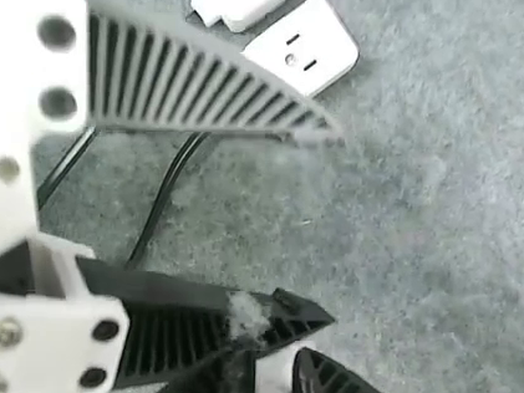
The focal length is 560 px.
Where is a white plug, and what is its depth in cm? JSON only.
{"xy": [309, 50], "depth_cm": 22.7}
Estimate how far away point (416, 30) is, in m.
0.24
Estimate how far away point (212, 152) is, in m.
0.24
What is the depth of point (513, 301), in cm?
26.5
